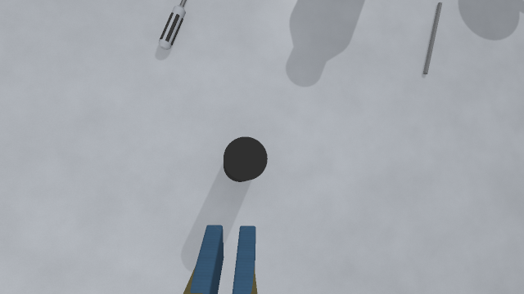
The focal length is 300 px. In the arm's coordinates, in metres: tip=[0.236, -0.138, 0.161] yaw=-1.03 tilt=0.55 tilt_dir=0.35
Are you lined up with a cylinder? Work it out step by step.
Cylinder: at (245, 159)
Spot straight below the gripper: (227, 212)
Offset right in the image ≈ 0.009 m
Offset up in the image ≈ 0.039 m
Image right, in the arm's axes = (cos(yaw), sin(yaw)) = (cos(-1.03), sin(-1.03)) = (0.515, -0.857)
Image up, in the arm's axes = (-sin(yaw), cos(yaw)) = (0.857, 0.515)
Move = offset right * image right + offset up * image up = 0.009 * (0.515, -0.857) + 0.039 * (0.857, 0.515) = (0.038, 0.012) m
Goal = tip + move = (0.236, -0.138) + (0.038, 0.012) = (0.274, -0.126) m
Distance to move = sqrt(0.038^2 + 0.012^2) = 0.040 m
Lined up (within 0.02 m)? 0.040 >= 0.02, so no
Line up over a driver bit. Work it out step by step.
Driver bit: at (432, 38)
Spot straight below the gripper: (227, 212)
Offset right in the image ≈ 0.195 m
Offset up in the image ≈ 0.172 m
Image right, in the arm's axes = (cos(yaw), sin(yaw)) = (cos(-1.03), sin(-1.03)) = (0.515, -0.857)
Image up, in the arm's axes = (-sin(yaw), cos(yaw)) = (0.857, 0.515)
Move = offset right * image right + offset up * image up = 0.195 * (0.515, -0.857) + 0.172 * (0.857, 0.515) = (0.248, -0.079) m
Goal = tip + move = (0.236, -0.138) + (0.248, -0.079) = (0.484, -0.217) m
Distance to move = sqrt(0.248^2 + (-0.079)^2) = 0.260 m
Already lined up (within 0.02 m)? 0.260 >= 0.02, so no
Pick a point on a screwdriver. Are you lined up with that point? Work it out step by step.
Screwdriver: at (172, 26)
Spot straight below the gripper: (227, 212)
Offset right in the image ≈ -0.053 m
Offset up in the image ≈ 0.156 m
Image right, in the arm's axes = (cos(yaw), sin(yaw)) = (cos(-1.03), sin(-1.03)) = (0.515, -0.857)
Image up, in the arm's axes = (-sin(yaw), cos(yaw)) = (0.857, 0.515)
Move = offset right * image right + offset up * image up = -0.053 * (0.515, -0.857) + 0.156 * (0.857, 0.515) = (0.106, 0.126) m
Goal = tip + move = (0.236, -0.138) + (0.106, 0.126) = (0.342, -0.012) m
Distance to move = sqrt(0.106^2 + 0.126^2) = 0.165 m
Lined up (within 0.02 m)? 0.165 >= 0.02, so no
